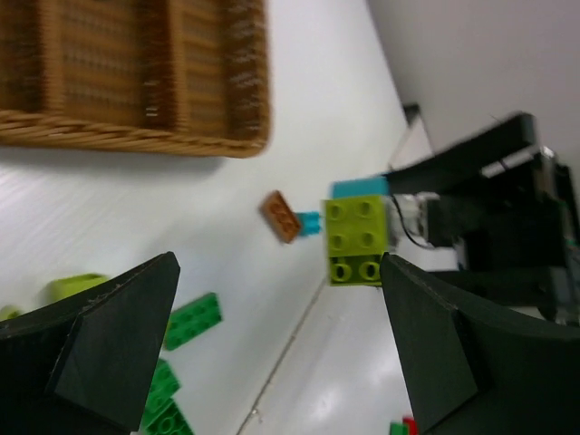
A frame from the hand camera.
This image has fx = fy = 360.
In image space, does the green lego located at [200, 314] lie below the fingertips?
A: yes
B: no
A

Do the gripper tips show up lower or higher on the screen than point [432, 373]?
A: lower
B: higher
B

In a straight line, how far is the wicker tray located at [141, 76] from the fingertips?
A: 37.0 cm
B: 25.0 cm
B

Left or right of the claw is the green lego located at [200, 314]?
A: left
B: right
A

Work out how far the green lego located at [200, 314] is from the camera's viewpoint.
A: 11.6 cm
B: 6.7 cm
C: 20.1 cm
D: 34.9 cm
D

